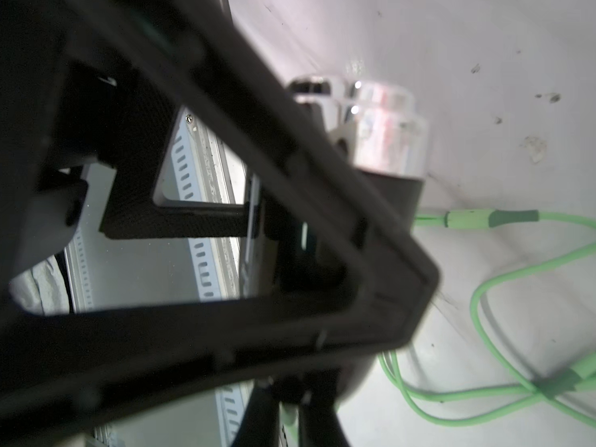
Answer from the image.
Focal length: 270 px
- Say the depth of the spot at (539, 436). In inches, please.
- 6.3 in
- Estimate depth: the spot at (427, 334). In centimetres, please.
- 18.6 cm
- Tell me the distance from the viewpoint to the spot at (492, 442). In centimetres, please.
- 17.3 cm
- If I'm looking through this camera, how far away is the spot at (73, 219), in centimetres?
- 7.4 cm
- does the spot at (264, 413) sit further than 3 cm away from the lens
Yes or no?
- yes
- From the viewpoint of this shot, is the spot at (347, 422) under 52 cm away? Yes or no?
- yes
